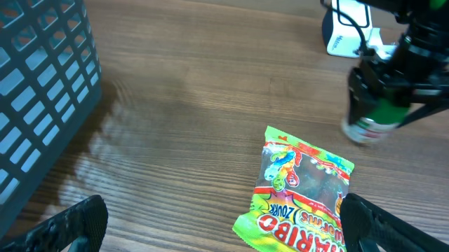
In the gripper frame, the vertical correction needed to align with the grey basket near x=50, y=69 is 0.02 m up.
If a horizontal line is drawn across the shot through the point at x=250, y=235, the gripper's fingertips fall above it.
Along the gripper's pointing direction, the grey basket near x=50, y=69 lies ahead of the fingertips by 0.18 m.
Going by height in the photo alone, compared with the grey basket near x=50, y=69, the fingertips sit lower.
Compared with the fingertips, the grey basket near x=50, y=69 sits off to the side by 0.19 m to the left.
